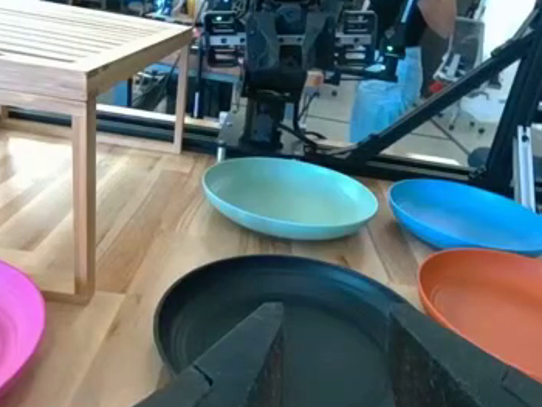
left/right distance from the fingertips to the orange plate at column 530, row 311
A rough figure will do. right by 0.20 m
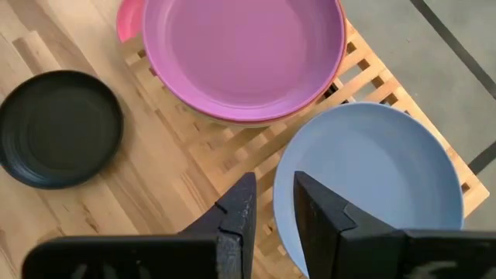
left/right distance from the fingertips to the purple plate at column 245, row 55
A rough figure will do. left by 0.02 m
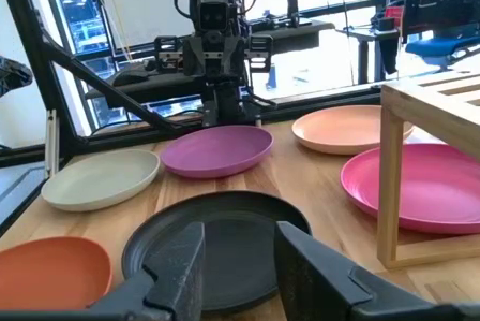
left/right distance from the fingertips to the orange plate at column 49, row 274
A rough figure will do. left by 0.19 m
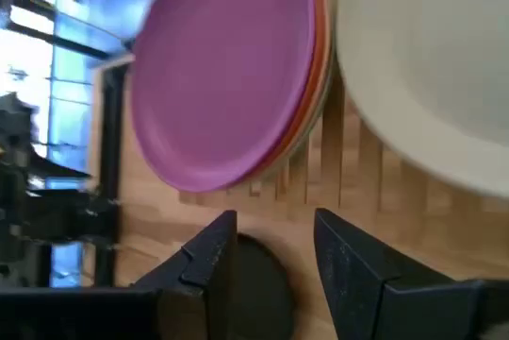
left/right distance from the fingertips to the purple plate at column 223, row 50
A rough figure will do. left by 0.03 m
